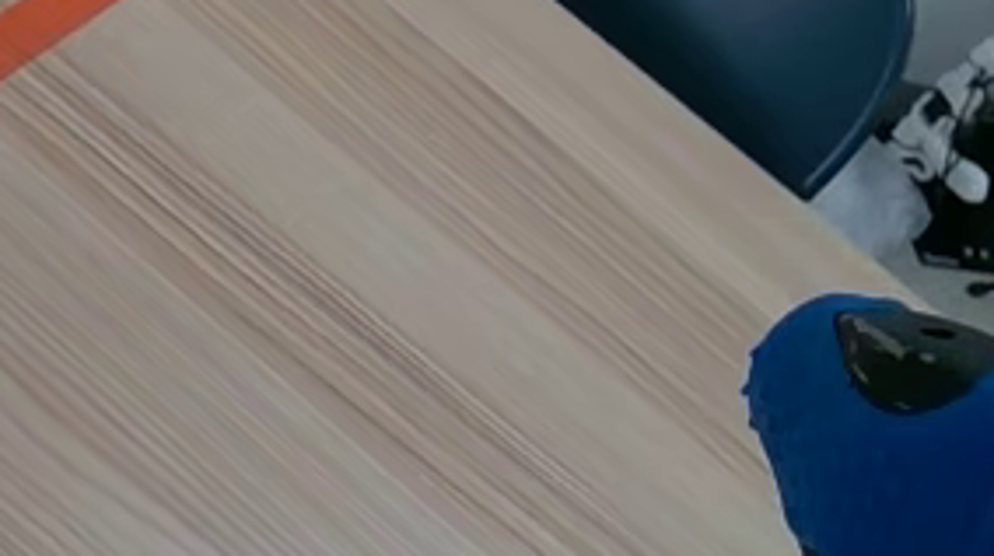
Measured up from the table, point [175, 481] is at zero centimetres.
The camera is thirty-four centimetres above the table.
